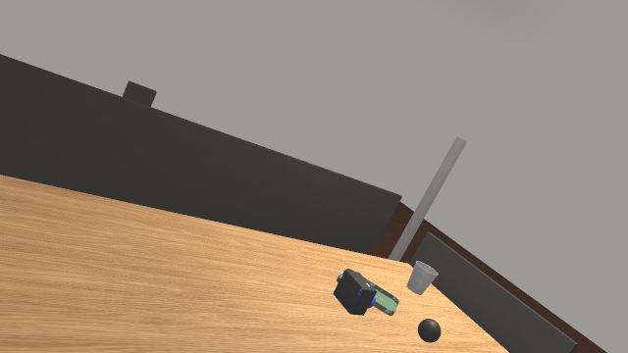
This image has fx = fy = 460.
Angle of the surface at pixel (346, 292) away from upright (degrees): 0
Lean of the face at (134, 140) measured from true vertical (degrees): 0
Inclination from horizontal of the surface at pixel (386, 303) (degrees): 4
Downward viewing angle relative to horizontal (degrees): 11
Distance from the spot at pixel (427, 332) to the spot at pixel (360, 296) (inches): 7.7
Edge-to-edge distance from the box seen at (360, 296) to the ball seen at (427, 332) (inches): 5.6
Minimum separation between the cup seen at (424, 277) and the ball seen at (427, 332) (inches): 10.2
